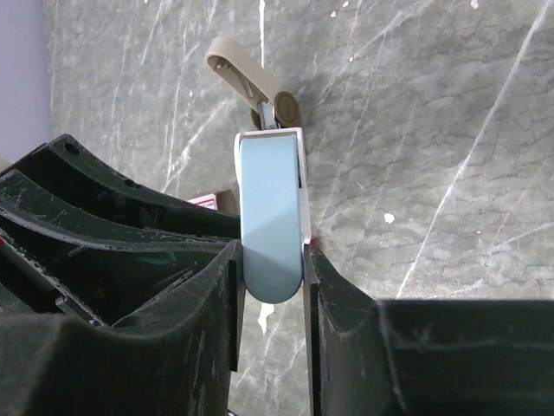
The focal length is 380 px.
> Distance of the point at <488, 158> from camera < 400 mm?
Yes
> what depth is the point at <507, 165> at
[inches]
Roughly 7.7 in
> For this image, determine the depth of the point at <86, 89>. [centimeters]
Roughly 54.1 cm
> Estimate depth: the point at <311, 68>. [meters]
Roughly 0.276 m
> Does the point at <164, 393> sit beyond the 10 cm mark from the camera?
No
